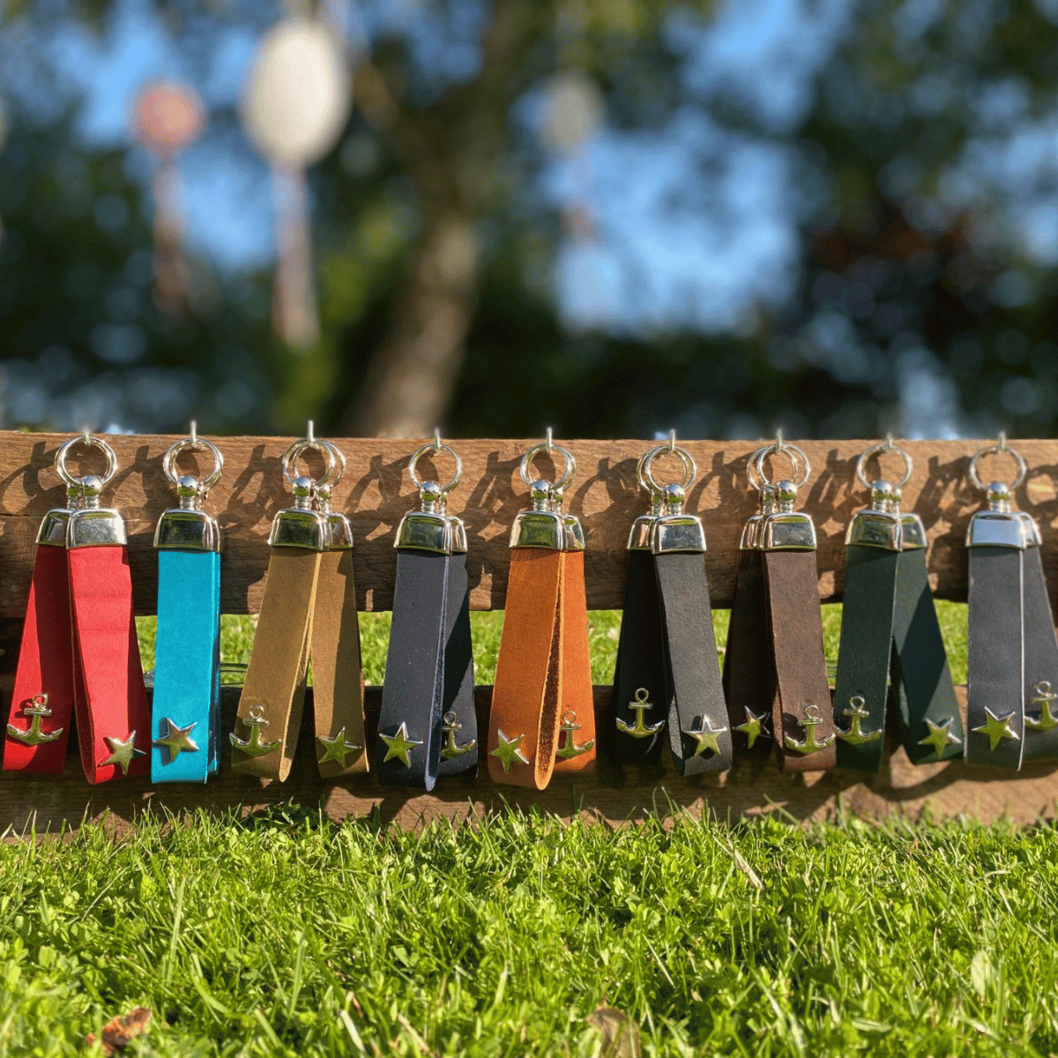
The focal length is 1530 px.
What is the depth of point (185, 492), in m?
0.541
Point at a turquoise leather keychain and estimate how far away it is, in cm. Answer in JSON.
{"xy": [189, 629], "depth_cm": 53.2}
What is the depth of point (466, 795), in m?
0.572
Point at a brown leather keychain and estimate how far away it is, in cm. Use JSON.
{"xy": [544, 644], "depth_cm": 54.4}
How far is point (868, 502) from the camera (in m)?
0.593
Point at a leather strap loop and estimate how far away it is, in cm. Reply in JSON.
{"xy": [107, 666], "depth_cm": 52.7}
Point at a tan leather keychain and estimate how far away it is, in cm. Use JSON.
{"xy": [300, 636], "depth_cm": 53.4}
